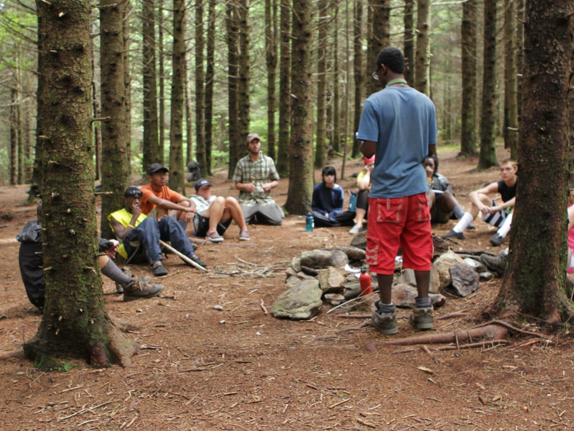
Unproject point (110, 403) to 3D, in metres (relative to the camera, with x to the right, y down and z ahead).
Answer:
(-1.06, 1.13, 3.32)

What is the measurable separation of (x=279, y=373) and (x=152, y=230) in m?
3.44

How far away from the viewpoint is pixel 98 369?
3745 millimetres

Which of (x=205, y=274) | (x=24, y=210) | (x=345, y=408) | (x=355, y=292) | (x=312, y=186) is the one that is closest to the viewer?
(x=345, y=408)

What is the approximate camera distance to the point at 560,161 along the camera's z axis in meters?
3.78

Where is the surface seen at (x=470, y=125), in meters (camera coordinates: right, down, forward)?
(6.27, -3.07, 18.52)

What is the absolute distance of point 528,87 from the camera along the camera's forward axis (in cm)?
385

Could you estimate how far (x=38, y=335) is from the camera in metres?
3.81

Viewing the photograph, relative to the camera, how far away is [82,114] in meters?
3.70

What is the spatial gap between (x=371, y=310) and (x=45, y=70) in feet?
10.6

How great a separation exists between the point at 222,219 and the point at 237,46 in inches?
330

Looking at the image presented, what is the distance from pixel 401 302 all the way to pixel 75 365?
2.76 m

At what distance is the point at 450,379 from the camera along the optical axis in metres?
3.42

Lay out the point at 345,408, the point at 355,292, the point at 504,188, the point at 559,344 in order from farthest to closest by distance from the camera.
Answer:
the point at 504,188, the point at 355,292, the point at 559,344, the point at 345,408

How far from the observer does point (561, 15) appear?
370cm

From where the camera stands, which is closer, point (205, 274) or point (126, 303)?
point (126, 303)

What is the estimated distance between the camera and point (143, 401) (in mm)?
3336

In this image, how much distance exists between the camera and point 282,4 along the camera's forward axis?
47.7 ft

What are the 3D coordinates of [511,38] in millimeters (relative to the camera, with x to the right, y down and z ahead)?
(6917, -5459, 16643)

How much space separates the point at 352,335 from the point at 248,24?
13845 mm

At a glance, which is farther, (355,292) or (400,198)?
(355,292)

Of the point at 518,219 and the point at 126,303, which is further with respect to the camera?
the point at 126,303

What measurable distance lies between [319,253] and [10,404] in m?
3.53
